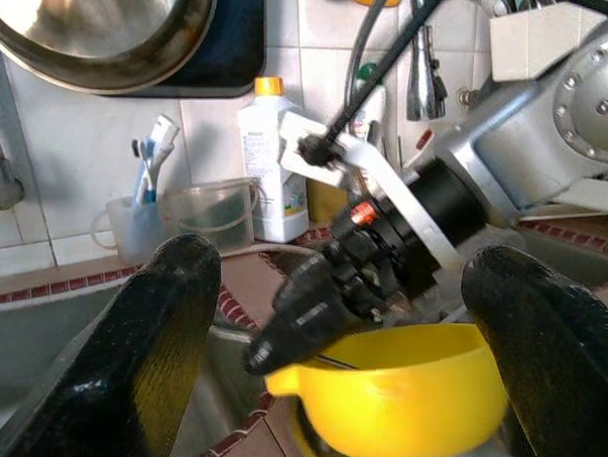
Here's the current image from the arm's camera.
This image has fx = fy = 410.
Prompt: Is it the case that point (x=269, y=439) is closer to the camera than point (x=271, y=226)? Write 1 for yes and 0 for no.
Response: 1

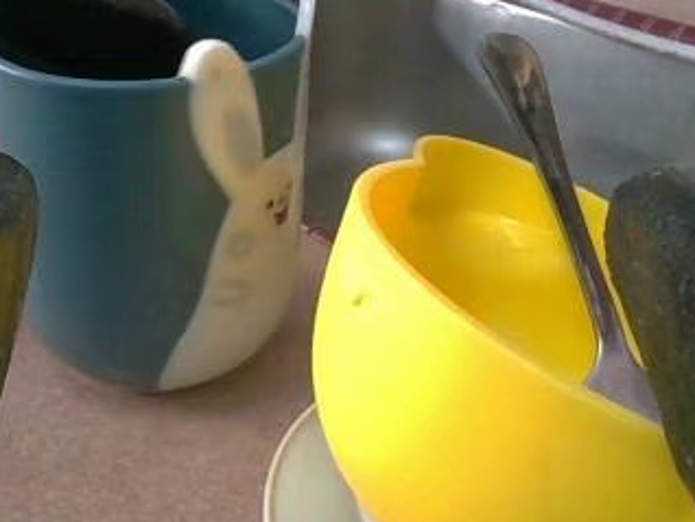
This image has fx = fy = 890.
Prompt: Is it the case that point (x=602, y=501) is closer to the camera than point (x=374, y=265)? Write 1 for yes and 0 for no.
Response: 1

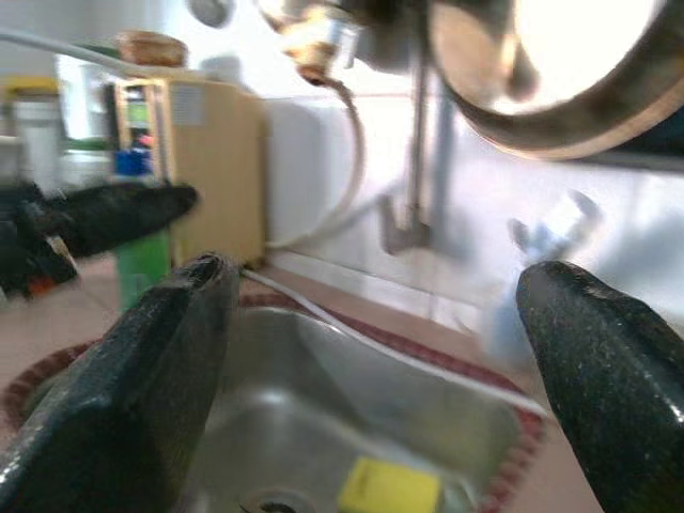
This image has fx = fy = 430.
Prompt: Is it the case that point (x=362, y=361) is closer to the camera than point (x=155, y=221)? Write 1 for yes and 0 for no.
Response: 0

